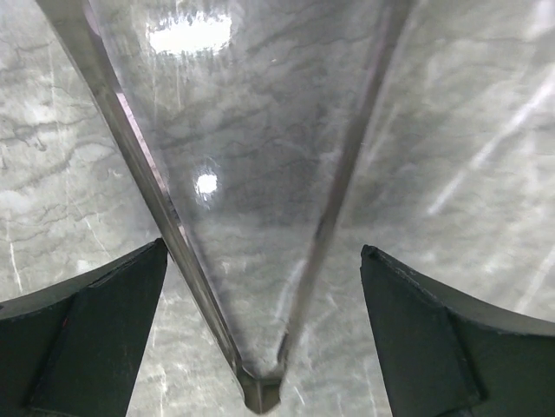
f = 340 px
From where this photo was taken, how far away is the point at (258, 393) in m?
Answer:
Approximately 0.226 m
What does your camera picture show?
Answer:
It shows a close view of a thin, shiny V-shaped object, probably tweezers, on a grey marbled surface between my black gripper fingers.
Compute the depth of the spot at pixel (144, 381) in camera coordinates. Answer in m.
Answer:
Approximately 0.218 m
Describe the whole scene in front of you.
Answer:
A slim, shiny V-shaped object that looks like metal tweezers is on a grey, marbled surface, with its two arms spreading towards the top of the view. Bright reflections of light show on the surface. My two black gripper fingers are at the lower left and lower right, on either side of the object's joined end.
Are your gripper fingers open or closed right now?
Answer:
They are open, with a wide gap between them.
